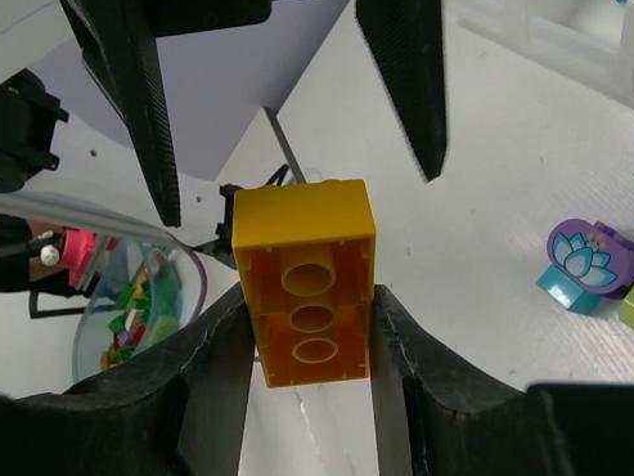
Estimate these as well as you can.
Which one is deeper in the image, pixel 319,202 or pixel 580,157?
=> pixel 580,157
What is the direct line distance between pixel 319,202 and pixel 314,326? Use centimetres. Number only.
=> 3.8
Pixel 454,22 is how far from the camera? Use centimetres. Number only.
=> 53.8
i need the depth for pixel 43,176
Use centimetres. Number only.
=> 43.0
